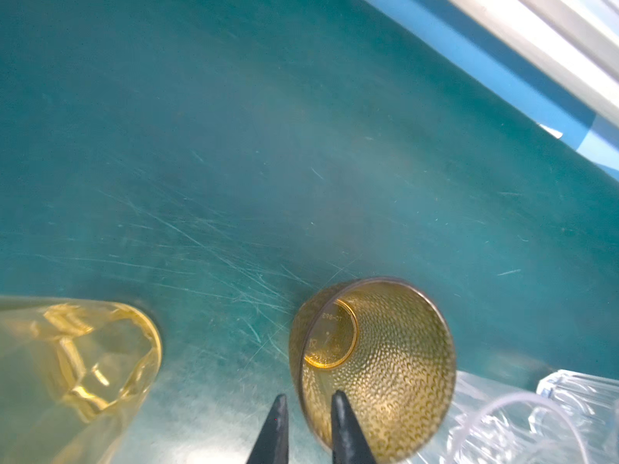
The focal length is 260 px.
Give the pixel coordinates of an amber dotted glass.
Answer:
(384,362)

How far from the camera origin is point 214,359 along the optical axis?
16.0cm

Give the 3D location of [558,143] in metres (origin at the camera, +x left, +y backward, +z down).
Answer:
(-0.237, -0.256, -0.078)

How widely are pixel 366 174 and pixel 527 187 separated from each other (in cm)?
15.8

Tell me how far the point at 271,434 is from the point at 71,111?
203mm

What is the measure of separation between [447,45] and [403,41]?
36 mm

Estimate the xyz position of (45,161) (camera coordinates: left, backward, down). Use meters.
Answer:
(0.155, -0.155, -0.038)

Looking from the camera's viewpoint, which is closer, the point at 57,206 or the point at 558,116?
the point at 57,206

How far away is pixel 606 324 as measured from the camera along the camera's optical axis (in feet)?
0.791

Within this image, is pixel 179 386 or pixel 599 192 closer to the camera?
pixel 179 386

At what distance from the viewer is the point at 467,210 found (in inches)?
8.74

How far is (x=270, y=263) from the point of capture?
6.98 inches

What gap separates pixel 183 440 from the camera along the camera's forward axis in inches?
5.87

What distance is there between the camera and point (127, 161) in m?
0.166

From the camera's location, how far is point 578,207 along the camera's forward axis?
252mm

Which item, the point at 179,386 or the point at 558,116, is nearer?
the point at 179,386

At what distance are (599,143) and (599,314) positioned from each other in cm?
14.8

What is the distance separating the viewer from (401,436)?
0.360 ft
